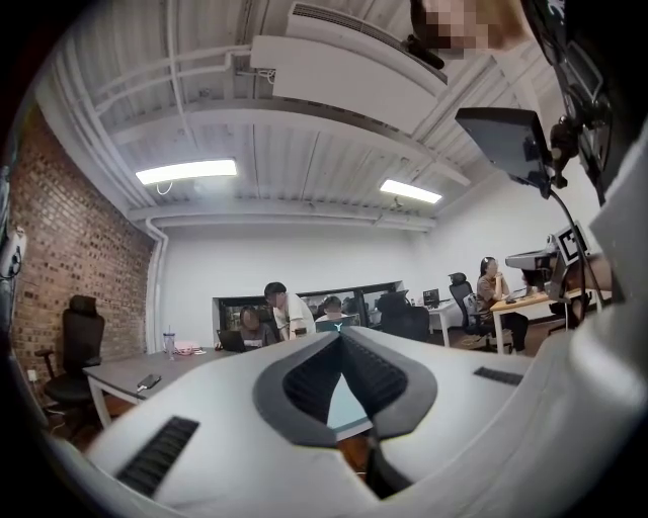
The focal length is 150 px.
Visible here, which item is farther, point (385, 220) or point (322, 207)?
point (385, 220)

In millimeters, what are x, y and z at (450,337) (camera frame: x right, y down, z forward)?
(2141, 1415, 2138)

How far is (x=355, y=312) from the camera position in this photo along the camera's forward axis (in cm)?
269.4

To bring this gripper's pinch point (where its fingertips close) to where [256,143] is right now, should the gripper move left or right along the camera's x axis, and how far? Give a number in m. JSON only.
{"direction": "left", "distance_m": 0.848}

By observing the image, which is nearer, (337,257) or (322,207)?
(322,207)

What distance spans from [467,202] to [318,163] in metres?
2.71

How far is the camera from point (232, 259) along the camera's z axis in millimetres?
2159

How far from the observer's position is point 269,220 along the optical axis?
2041 mm

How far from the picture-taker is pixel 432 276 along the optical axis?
2.88 m

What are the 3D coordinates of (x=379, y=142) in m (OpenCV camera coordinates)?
(0.510, -1.214, 1.327)

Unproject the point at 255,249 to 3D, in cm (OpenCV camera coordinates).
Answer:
(-120.1, -14.7, 232.4)

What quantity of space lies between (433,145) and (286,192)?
2322 mm

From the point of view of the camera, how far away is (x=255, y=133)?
1286mm

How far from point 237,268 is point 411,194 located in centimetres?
273.0

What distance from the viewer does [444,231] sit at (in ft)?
8.68

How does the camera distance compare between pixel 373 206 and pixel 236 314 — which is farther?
pixel 373 206

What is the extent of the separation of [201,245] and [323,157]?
228.7 cm

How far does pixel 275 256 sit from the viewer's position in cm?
239.7

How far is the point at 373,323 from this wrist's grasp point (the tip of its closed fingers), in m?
3.00

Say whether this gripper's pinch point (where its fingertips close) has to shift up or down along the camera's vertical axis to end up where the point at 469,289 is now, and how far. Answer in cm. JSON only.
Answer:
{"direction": "down", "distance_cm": 36.2}

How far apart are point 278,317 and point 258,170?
73.76 inches

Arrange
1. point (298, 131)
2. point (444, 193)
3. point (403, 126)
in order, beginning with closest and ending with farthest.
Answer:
point (403, 126)
point (298, 131)
point (444, 193)

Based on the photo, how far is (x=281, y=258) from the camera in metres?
2.42

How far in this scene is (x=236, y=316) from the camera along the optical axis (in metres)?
2.15

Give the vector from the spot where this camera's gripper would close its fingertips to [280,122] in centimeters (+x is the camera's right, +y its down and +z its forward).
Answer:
(-42.9, -122.0, 91.5)

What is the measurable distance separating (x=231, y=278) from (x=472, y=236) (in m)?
4.09

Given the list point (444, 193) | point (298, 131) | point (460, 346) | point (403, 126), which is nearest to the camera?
point (403, 126)
